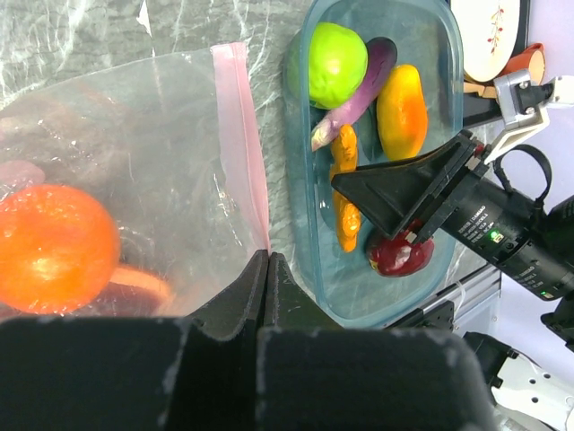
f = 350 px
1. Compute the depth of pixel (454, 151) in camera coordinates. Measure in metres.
0.266 m
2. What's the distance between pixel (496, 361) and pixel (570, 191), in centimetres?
35.7 cm
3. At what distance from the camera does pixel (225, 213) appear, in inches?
14.4 in
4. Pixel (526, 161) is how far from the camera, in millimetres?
664 mm
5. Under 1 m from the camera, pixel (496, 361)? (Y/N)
Y
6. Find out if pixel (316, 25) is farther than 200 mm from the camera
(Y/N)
Y
